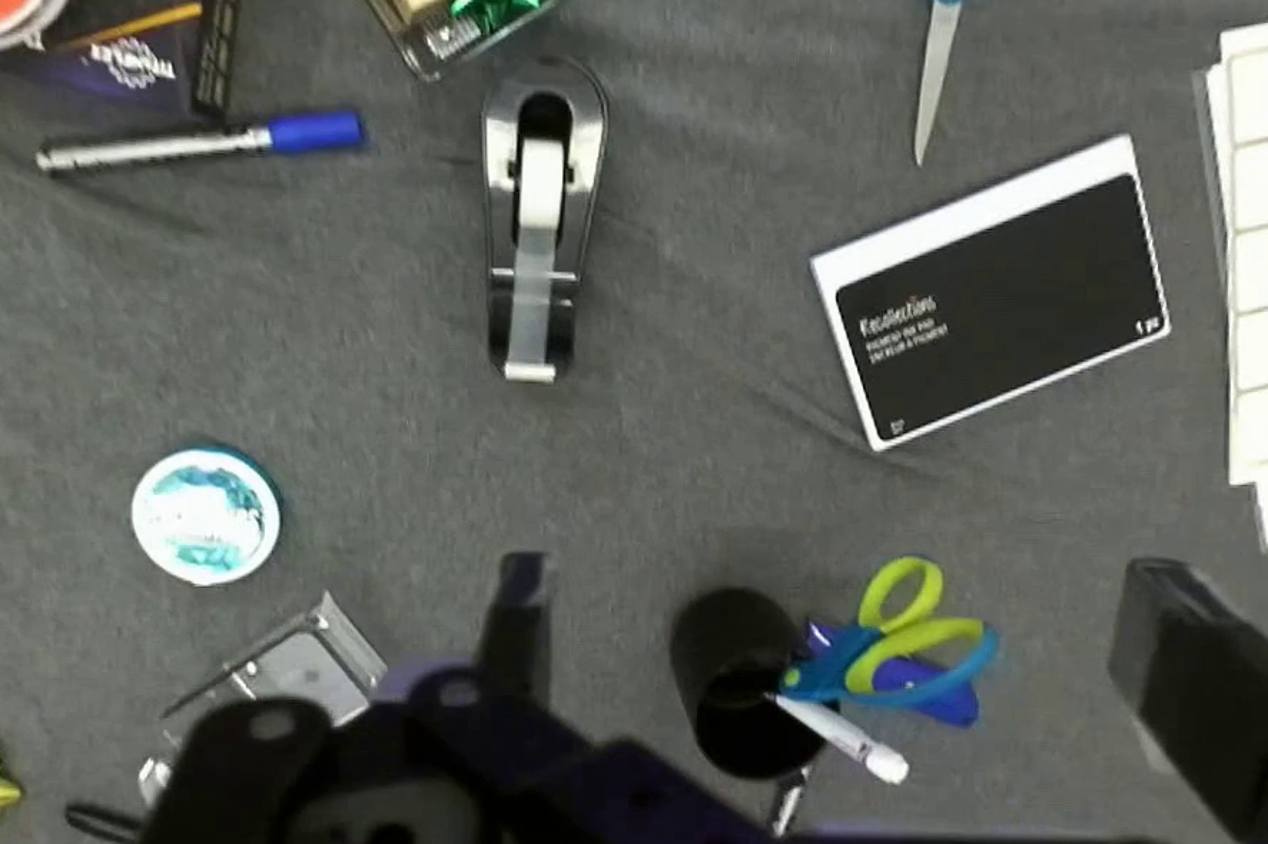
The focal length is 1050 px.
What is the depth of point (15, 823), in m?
0.648
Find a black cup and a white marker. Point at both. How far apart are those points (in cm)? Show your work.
Black cup: pixel (737, 640), depth ≈ 59.2 cm
White marker: pixel (819, 718), depth ≈ 57.0 cm
Difference in the image plane ≈ 5.8 cm
Depth difference = 59.2 - 57.0 = 2.2 cm
Total distance = sqrt(difference in the image plane^2 + depth difference^2) = sqrt(5.8^2 + 2.2^2) = 6.2 cm
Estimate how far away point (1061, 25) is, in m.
0.585
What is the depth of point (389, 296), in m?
0.586
